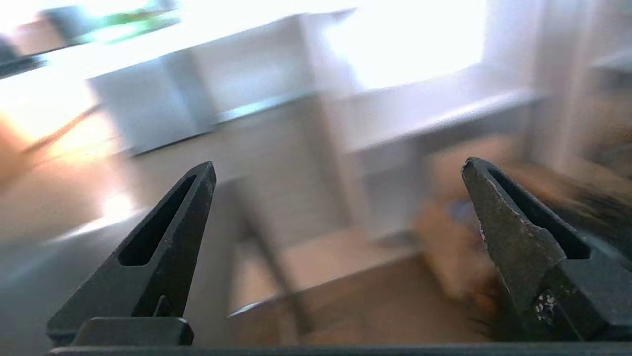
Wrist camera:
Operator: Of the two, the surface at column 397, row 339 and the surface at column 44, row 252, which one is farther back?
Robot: surface at column 397, row 339
